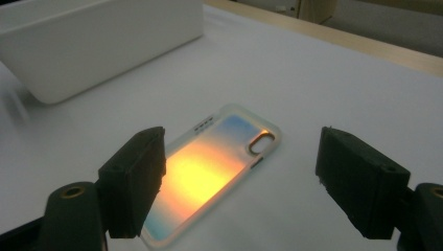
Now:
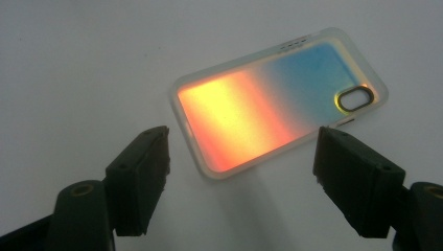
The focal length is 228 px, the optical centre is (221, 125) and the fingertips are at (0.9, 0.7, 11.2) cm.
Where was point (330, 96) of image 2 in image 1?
[242, 148]
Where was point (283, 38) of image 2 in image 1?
[196, 122]
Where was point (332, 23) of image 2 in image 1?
[228, 100]
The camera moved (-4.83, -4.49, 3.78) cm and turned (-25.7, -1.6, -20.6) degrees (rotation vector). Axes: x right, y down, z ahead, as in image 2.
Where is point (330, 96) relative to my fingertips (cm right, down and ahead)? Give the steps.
Same point in image 1: (242, 148)
Lens distortion: small
Without the rotation = (242, 148) rotated by (25.7, 1.6, 20.6) degrees = (259, 52)
Parallax in x = 259 − 330 = -71 px
Pixels from centre = 259 − 221 = 38 px
Depth = (focal length × move right − pixels from centre × move ahead) / parallax = (228 × (-4.83) − 38 × 3.78) / (-71) = (-1101.24 − 143.64) / (-71) = -1244.88 / (-71) = 17.5 cm
Right of the camera = (x − centre x) × depth / focal length = (330 − 221) × 17.5 / 228 = 8.4 cm
Down from the camera = (y − centre y) × depth / focal length = (96 − 125) × 17.5 / 228 = -2.2 cm
From the fingertips = (right, down, depth) − fingertips = (8.4, -2.2, 17.5) − (0.9, 0.7, 11.2) = (7.5, -2.9, 6.3) cm
Between the fingers? no
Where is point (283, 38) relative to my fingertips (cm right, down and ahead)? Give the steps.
Same point in image 1: (196, 122)
Lens distortion: small
Without the rotation = (196, 122) rotated by (25.7, 1.6, 20.6) degrees = (223, 5)
Parallax in x = 223 − 283 = -60 px
Pixels from centre = 223 − 221 = 2 px
Depth = (focal length × move right − pixels from centre × move ahead) / parallax = (228 × (-4.83) − 2 × 3.78) / (-60) = (-1101.24 − 7.56) / (-60) = -1108.8 / (-60) = 18.5 cm
Right of the camera = (x − centre x) × depth / focal length = (283 − 221) × 18.5 / 228 = 5.0 cm
Down from the camera = (y − centre y) × depth / focal length = (38 − 125) × 18.5 / 228 = -7.1 cm
From the fingertips = (right, down, depth) − fingertips = (5.0, -7.1, 18.5) − (0.9, 0.7, 11.2) = (4.1, -7.8, 7.3) cm
Between the fingers? no
